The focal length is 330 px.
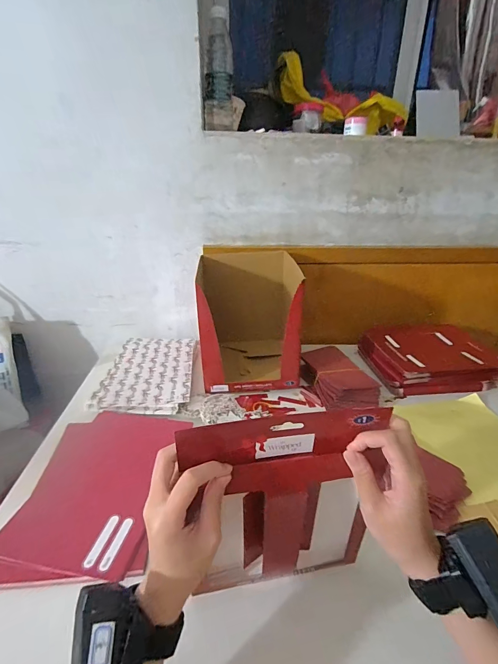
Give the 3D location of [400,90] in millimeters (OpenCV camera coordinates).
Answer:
(574, -913, 1261)

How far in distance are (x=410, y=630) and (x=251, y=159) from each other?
2.715 ft

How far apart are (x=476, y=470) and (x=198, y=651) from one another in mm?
616

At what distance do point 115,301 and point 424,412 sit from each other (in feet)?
2.644

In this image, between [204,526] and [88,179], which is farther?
[88,179]

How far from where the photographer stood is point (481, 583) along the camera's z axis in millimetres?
241

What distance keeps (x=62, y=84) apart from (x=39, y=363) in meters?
0.672

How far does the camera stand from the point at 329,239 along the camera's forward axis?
80.8 centimetres

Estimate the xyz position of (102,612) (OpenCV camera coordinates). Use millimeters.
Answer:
(-101, 193, 230)

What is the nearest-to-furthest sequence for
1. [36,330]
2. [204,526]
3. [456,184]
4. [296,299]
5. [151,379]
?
[204,526], [296,299], [151,379], [456,184], [36,330]

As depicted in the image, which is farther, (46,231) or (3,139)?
(46,231)

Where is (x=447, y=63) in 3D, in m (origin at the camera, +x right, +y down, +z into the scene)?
(0.704, -0.955, 1.184)

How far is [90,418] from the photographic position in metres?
0.609

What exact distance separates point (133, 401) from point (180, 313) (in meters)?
0.317

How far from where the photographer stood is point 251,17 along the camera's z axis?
3.892 ft

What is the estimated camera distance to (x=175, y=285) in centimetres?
86.8

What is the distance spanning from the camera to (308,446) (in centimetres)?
31.1

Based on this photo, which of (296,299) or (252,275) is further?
(252,275)

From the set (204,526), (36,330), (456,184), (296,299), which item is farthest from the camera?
(36,330)

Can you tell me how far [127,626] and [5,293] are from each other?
86.4cm

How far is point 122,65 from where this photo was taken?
65.7cm

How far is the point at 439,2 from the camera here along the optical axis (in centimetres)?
113.8

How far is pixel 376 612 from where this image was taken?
0.369 metres
